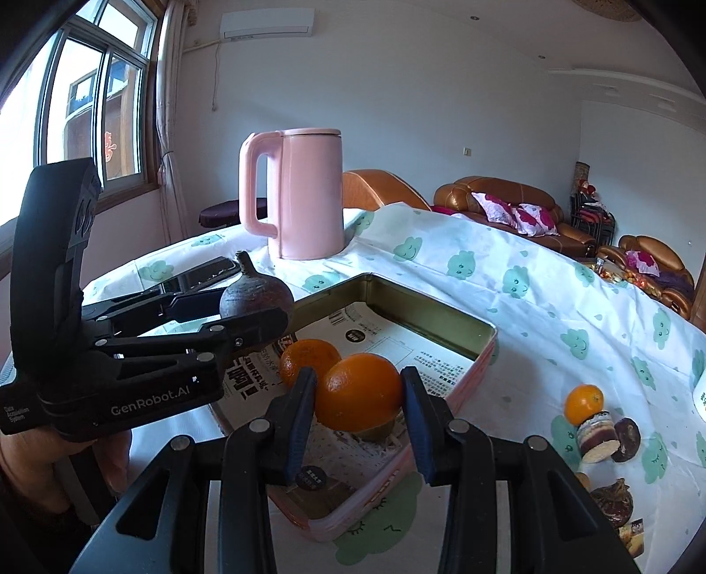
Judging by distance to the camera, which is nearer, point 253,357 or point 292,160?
point 253,357

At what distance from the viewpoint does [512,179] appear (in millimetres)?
2714

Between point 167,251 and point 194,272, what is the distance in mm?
94

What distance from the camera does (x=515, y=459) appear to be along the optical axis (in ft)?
0.20

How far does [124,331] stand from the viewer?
11.8cm

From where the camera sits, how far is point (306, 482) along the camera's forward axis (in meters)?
0.14

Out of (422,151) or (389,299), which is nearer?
(389,299)

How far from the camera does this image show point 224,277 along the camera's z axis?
0.37m

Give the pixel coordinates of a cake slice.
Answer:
(597, 439)

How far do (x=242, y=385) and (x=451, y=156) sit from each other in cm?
297.2

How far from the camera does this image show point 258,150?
0.33 metres

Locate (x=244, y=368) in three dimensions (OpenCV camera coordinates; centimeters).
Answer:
(-9.3, 5.3, 20.8)

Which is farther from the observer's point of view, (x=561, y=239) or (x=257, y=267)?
(x=561, y=239)

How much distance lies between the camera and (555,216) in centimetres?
267.4

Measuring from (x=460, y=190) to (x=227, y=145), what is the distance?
2.18m

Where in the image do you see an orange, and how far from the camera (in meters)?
[358, 397], 0.102 meters

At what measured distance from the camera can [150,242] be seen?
158.2 centimetres

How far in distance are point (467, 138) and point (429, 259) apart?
281.2 centimetres

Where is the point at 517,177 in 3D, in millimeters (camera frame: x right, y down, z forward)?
(2041, -1610, 2716)
